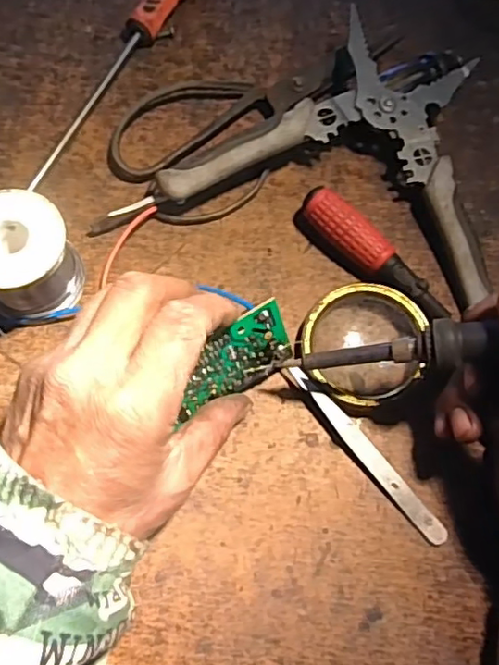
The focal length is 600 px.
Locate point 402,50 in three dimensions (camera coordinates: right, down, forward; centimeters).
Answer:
(10.1, -18.6, 40.7)

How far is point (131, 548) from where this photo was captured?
24.4 cm

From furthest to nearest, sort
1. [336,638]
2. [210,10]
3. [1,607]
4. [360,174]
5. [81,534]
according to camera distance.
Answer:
[210,10] > [360,174] > [336,638] > [81,534] > [1,607]

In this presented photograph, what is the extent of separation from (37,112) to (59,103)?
0.015 metres

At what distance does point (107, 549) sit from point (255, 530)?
8.4 centimetres

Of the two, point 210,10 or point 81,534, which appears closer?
point 81,534

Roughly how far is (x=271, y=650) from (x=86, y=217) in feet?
0.832

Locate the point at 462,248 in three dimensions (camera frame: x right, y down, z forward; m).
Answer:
(0.119, -0.046, 0.339)

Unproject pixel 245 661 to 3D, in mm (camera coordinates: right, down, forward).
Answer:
(-2, 155, 271)

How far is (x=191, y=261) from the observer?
34.5 cm

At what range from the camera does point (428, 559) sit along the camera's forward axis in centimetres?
29.2

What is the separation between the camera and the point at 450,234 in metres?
0.341

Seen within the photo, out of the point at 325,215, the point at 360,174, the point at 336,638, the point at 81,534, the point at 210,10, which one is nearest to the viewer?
the point at 81,534

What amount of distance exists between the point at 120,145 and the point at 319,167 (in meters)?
0.123

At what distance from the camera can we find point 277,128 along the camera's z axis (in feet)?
1.125

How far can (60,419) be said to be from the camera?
23.0 centimetres

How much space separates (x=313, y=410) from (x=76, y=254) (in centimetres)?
16.0

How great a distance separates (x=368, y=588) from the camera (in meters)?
0.285

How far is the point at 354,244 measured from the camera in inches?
13.13

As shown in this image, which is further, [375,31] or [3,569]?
[375,31]

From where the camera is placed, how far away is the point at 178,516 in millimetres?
294

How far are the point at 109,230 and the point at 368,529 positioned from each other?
217 millimetres
